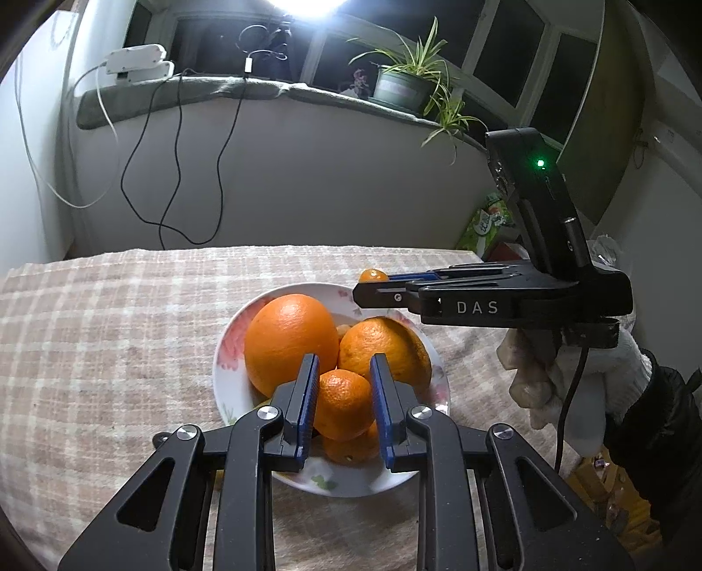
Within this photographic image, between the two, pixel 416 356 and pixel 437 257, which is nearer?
pixel 416 356

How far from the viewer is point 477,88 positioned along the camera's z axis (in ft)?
3.856

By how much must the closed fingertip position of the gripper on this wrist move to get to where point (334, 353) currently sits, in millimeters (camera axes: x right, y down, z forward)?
(-7, 4, 38)

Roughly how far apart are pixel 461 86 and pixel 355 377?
1.754 metres

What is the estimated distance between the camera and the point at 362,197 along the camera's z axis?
641mm

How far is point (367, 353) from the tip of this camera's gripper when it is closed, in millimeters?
33

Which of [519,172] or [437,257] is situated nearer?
[519,172]

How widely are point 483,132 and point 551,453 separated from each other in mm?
1965

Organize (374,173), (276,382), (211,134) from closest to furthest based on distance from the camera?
(276,382), (211,134), (374,173)

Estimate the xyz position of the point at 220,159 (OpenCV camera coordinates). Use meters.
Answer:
(-0.240, -0.254, 0.433)

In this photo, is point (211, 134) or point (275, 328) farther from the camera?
point (211, 134)

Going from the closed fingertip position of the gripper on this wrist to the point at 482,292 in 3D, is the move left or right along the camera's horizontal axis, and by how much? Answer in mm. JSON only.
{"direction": "right", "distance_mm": 62}

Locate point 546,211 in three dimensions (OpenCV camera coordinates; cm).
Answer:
(9.7, -3.9, 10.0)

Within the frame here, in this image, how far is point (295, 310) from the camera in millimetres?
165

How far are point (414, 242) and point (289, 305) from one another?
0.736 meters

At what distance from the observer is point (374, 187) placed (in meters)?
0.632

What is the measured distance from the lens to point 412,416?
0.258ft

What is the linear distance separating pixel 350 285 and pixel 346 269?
0.028 metres

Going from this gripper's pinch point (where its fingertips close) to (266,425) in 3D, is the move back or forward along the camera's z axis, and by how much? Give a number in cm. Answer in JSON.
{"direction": "back", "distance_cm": 5.7}

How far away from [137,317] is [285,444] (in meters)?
0.209

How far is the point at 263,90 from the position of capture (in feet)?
1.222

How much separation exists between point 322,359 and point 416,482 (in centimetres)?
11.9

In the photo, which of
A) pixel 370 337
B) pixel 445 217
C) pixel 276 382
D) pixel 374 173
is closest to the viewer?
pixel 276 382

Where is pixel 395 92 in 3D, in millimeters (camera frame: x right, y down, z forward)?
(120, -487, 519)

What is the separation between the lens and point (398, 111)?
524mm

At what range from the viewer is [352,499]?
0.458 ft

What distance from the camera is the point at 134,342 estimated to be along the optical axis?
0.566 feet
